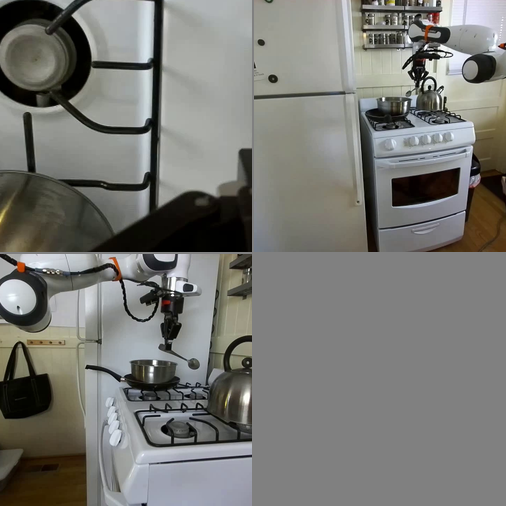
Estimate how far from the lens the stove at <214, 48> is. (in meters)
0.349
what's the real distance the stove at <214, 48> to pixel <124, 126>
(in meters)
0.117
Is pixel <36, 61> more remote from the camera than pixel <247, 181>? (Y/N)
Y
